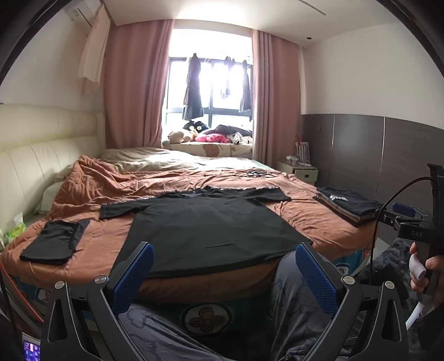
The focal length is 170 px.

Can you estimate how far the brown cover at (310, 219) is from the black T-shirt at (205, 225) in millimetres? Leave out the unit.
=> 434
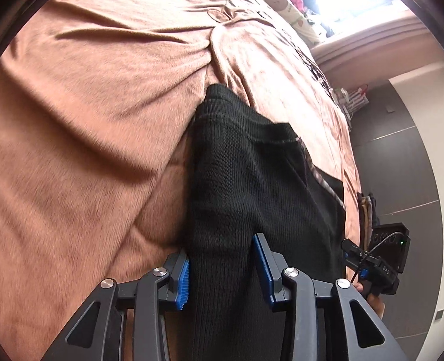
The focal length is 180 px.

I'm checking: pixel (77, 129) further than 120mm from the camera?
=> No
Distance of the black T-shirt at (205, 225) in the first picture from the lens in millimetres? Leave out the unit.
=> 592
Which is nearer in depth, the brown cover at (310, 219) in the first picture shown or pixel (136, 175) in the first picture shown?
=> brown cover at (310, 219) in the first picture shown
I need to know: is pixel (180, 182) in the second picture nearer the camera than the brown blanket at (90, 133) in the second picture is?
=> No
